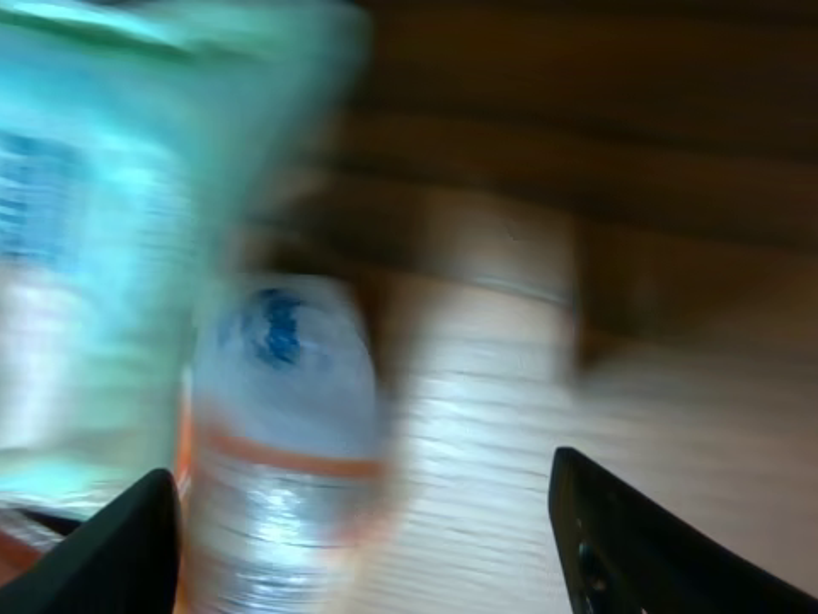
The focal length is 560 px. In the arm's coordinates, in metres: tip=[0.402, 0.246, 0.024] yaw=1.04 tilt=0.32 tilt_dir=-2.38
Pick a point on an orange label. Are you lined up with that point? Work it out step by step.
Orange label: at (293, 459)
Where the gripper would land: (364, 474)
Error right in the picture ≈ -0.012 m
Error up in the picture ≈ 0.005 m
Picture right, in the arm's axes = (cos(yaw), sin(yaw)) = (cos(1.04), sin(1.04)) = (0.506, 0.862)
Picture up, in the arm's axes = (-sin(yaw), cos(yaw)) = (-0.862, 0.506)
Move = error right × picture right + error up × picture up = -0.012 × (0.506, 0.862) + 0.005 × (-0.862, 0.506) = (-0.010, -0.008) m
Goal = tip + move = (0.402, 0.246) + (-0.010, -0.008) = (0.392, 0.238) m
Length of the move = √((-0.010)² + (-0.008)²) = 0.013 m
Lined up (within 0.02 m)? 0.013 < 0.02, so yes
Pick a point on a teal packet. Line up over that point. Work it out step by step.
Teal packet: at (33, 222)
Where the gripper would land: (364, 474)
Error right in the picture ≈ -0.069 m
Error up in the picture ≈ 0.043 m
Picture right, in the arm's axes = (cos(yaw), sin(yaw)) = (cos(1.04), sin(1.04)) = (0.506, 0.862)
Picture up, in the arm's axes = (-sin(yaw), cos(yaw)) = (-0.862, 0.506)
Move = error right × picture right + error up × picture up = -0.069 × (0.506, 0.862) + 0.043 × (-0.862, 0.506) = (-0.072, -0.038) m
Goal = tip + move = (0.402, 0.246) + (-0.072, -0.038) = (0.330, 0.208) m
Length of the move = √((-0.072)² + (-0.038)²) = 0.081 m
Already lined up (within 0.02 m)? 0.081 ≥ 0.02, so no
